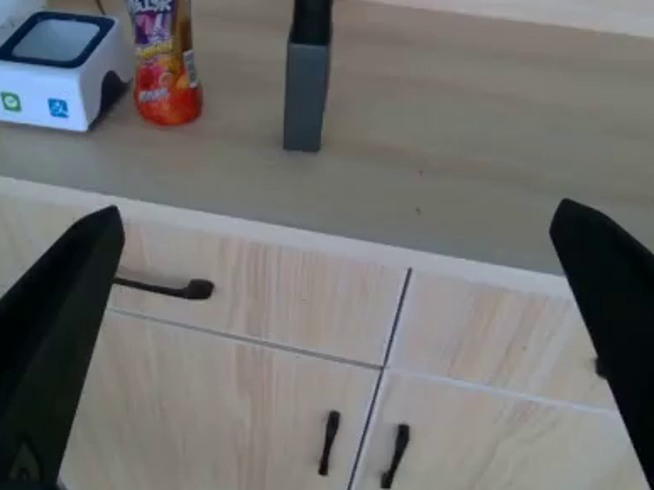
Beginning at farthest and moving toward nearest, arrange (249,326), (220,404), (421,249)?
(220,404) → (249,326) → (421,249)

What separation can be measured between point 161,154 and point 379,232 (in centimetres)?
20.7

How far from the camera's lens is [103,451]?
2.602 feet

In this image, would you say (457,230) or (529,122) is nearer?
(457,230)

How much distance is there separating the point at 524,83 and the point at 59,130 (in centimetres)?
49.5

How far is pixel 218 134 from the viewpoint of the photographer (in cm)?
52.1

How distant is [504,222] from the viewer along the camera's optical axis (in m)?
0.460

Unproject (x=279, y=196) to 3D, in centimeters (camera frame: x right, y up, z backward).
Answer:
(-3.9, 3.9, -45.8)

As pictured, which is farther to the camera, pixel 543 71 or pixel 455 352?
pixel 543 71

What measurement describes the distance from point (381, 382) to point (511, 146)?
0.259 metres

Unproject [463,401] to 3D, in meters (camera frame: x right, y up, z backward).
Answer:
(0.130, -0.148, -0.534)

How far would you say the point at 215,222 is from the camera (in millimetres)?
436

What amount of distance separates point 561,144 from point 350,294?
27.0 cm

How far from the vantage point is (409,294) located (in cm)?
44.6

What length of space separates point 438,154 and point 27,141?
376 mm

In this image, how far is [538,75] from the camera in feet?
2.161

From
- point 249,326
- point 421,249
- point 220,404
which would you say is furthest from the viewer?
point 220,404

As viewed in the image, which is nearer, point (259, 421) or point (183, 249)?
point (183, 249)

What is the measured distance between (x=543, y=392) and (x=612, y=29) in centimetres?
52.3

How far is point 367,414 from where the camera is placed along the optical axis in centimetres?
57.8

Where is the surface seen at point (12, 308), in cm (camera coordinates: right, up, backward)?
(-4.9, -1.0, -8.5)

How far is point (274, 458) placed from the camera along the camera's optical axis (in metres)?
0.683

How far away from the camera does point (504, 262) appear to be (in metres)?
0.422
